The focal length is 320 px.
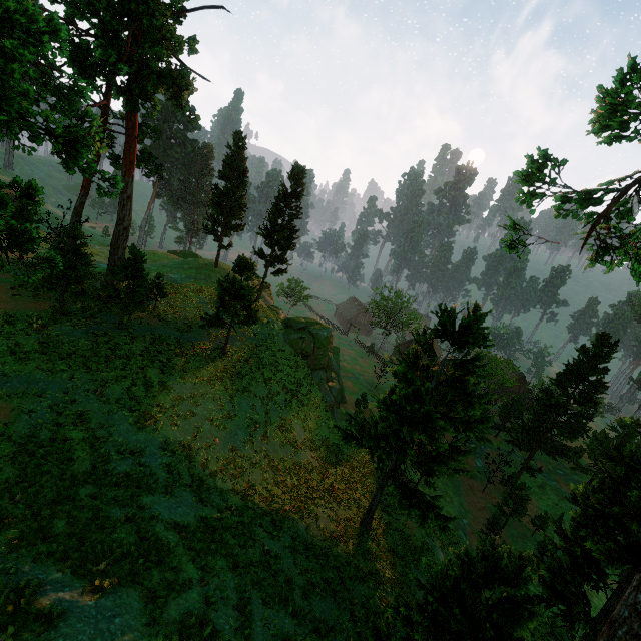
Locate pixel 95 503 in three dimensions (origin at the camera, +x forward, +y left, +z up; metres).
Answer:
(13.27, 9.31, -7.57)

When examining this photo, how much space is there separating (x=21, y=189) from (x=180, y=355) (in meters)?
14.9

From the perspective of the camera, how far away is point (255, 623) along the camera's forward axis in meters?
11.3

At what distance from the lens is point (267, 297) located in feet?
150

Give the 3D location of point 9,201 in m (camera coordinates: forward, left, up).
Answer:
(11.12, 10.79, 4.12)

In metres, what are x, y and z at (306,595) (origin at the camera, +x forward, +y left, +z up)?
(14.07, 0.59, -12.07)

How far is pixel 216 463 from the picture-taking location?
776 inches

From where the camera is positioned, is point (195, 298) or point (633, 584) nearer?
point (633, 584)

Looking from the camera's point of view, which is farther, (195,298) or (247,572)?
(195,298)

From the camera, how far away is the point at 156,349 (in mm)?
23500

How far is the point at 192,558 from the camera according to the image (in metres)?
12.4

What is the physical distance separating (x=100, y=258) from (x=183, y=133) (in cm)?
4614

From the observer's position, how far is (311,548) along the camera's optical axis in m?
17.3

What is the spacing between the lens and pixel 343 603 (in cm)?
1533

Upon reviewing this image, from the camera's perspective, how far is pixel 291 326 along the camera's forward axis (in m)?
35.8

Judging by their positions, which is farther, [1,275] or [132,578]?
[1,275]

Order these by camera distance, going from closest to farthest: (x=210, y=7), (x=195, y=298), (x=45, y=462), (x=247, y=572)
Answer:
(x=247, y=572), (x=45, y=462), (x=210, y=7), (x=195, y=298)

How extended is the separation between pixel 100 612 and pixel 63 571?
2.02 m

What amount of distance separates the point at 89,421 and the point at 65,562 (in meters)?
8.12

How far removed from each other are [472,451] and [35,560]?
19.8m

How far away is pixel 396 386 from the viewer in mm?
23688

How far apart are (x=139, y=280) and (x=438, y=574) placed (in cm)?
2324

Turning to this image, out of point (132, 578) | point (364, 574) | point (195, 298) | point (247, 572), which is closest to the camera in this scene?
point (132, 578)
